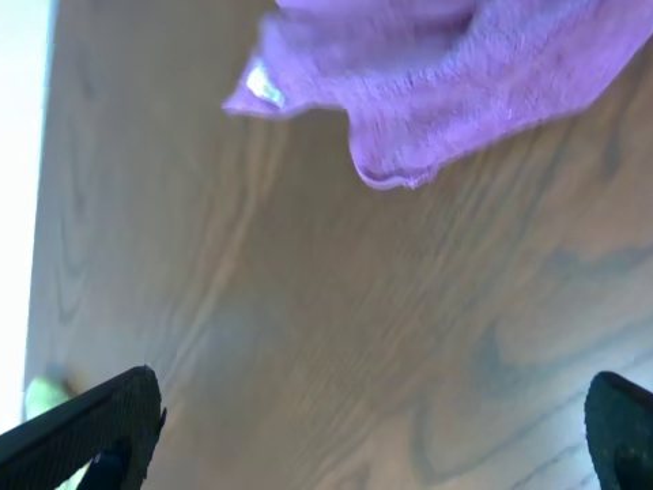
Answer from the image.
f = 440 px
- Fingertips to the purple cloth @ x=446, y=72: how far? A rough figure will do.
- about 13 cm
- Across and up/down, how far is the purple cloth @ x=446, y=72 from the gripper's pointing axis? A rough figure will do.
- right: 3 cm, up: 6 cm
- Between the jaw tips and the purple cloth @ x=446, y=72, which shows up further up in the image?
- the purple cloth @ x=446, y=72
